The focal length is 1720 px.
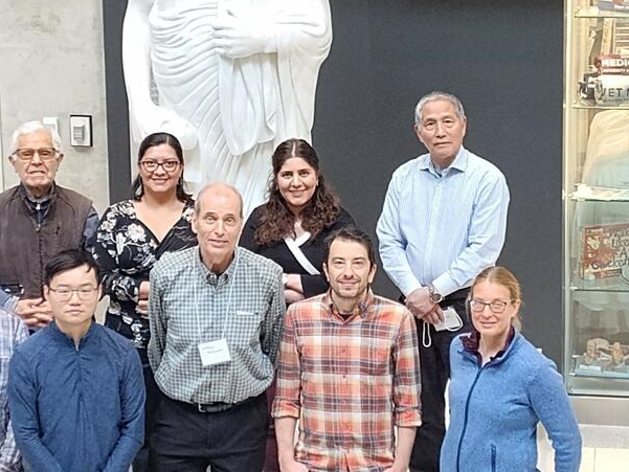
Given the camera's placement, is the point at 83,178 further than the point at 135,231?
Yes

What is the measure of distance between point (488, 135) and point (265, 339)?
2568 mm

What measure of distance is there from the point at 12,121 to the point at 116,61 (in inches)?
23.3

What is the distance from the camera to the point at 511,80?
727cm

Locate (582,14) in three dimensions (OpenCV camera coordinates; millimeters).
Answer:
(1141, -946, 7348)

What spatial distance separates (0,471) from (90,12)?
2945 millimetres

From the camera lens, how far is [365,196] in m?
7.46

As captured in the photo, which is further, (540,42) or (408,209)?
(540,42)

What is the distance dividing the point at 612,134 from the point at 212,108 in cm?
245

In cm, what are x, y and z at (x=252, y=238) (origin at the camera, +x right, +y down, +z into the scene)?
(-19, 1, 529)

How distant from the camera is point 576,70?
7407mm

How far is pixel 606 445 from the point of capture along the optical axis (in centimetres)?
740

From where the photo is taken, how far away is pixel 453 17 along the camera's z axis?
725cm

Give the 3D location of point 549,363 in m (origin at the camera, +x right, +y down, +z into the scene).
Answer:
(0.64, 0.35, 4.74)

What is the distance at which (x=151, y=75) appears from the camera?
5803mm

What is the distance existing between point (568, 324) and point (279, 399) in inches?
115

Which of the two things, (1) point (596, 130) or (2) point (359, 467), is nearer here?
(2) point (359, 467)

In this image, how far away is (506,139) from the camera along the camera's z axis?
734 cm

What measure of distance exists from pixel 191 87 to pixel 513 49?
2.01 meters

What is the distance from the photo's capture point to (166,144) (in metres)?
5.21

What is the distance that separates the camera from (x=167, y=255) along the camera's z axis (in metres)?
5.02
